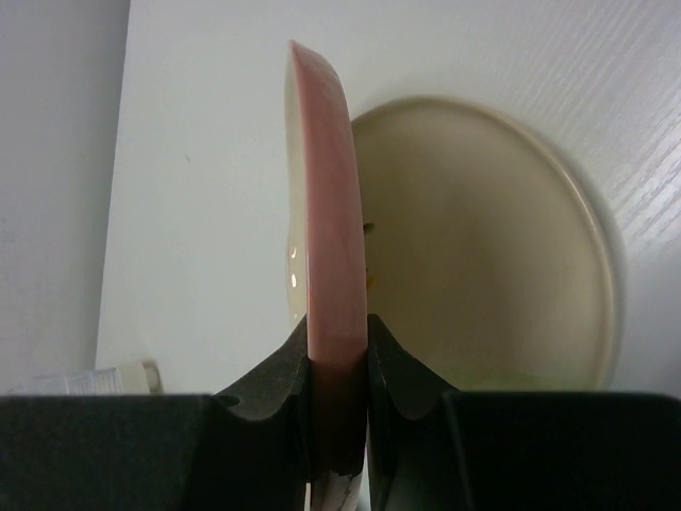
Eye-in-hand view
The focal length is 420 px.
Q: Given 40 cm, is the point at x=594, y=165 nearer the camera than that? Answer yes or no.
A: yes
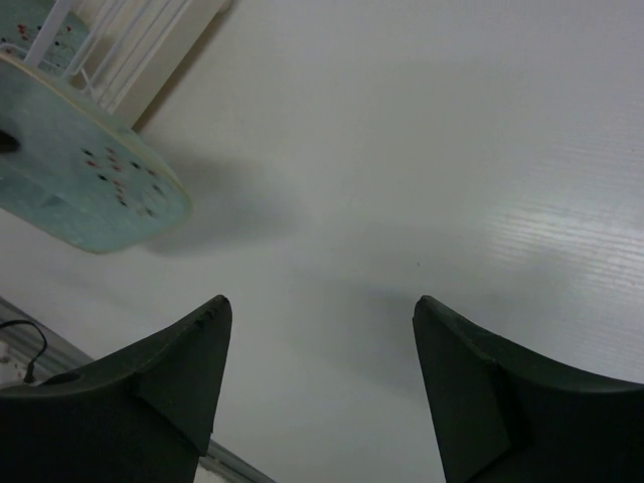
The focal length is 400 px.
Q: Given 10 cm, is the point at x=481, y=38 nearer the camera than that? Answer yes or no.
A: no
